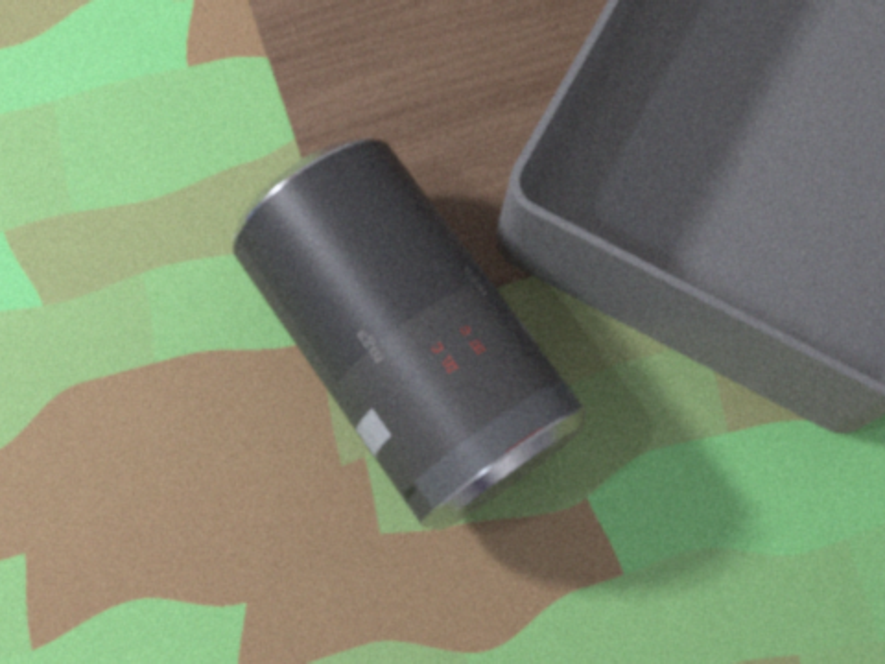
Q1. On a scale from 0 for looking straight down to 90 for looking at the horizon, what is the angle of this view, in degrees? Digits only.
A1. 15

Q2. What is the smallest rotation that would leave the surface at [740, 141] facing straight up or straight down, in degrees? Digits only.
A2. 0

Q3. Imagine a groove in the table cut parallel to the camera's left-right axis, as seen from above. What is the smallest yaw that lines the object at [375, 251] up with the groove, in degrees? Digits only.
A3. 55

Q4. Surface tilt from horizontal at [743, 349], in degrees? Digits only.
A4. 90

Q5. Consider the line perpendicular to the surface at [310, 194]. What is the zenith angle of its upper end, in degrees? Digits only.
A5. 8

